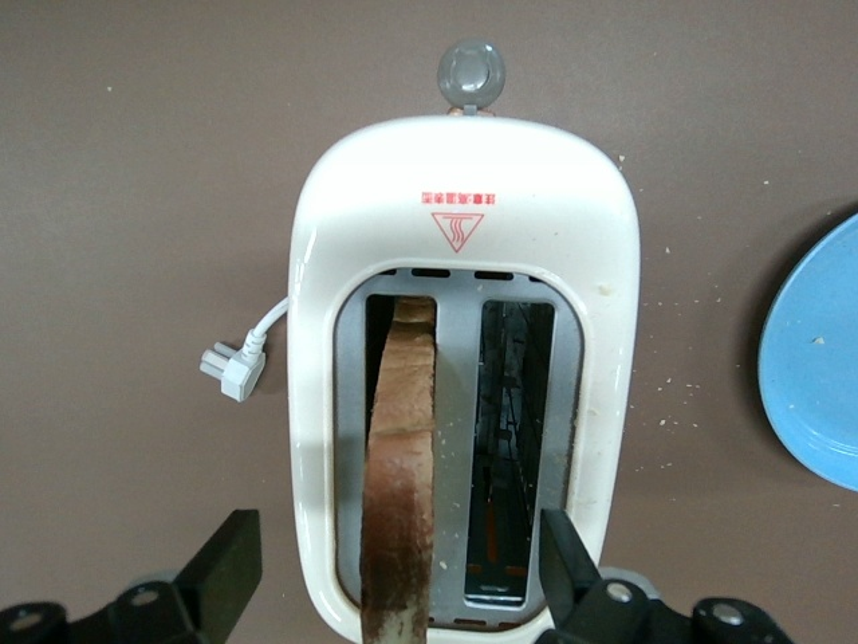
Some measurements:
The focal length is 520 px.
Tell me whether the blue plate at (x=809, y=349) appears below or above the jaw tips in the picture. Above.
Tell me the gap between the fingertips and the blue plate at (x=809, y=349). 30.3 cm.
